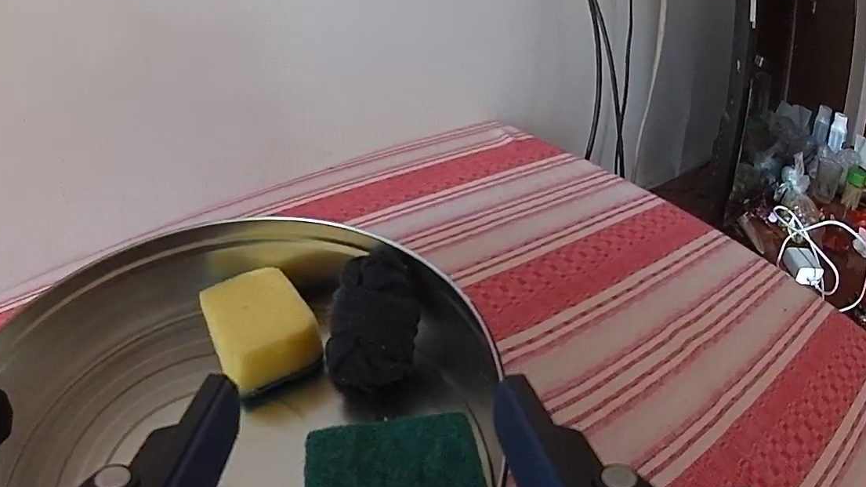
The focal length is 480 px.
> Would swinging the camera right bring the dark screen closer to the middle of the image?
Yes
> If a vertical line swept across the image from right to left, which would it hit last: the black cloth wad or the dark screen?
The black cloth wad
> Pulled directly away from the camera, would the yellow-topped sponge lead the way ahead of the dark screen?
No
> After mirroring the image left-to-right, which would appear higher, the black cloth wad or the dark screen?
The dark screen
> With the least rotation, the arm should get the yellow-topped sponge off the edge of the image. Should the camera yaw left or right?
Right
